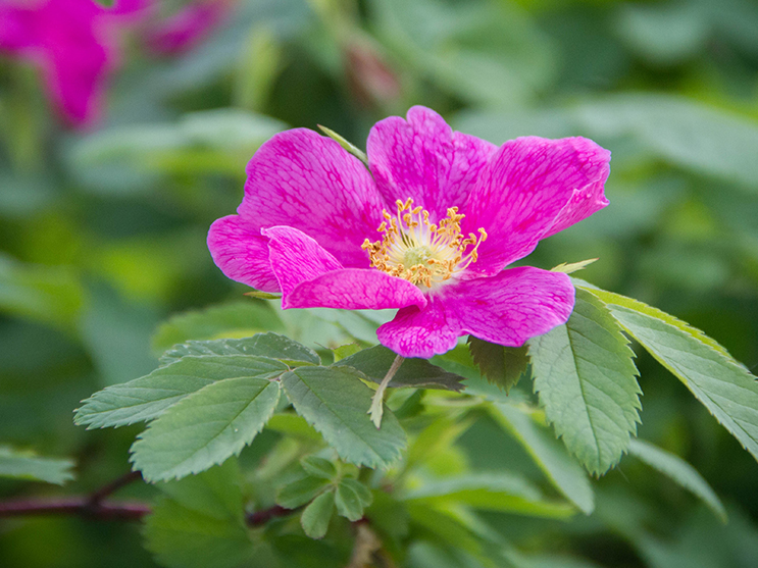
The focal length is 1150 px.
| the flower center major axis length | 0.6 inches. |
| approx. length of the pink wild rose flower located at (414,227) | 1.8 inches. |
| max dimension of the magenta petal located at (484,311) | 0.8 inches. |
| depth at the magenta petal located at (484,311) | 5.0 inches. |
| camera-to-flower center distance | 5.6 inches. |
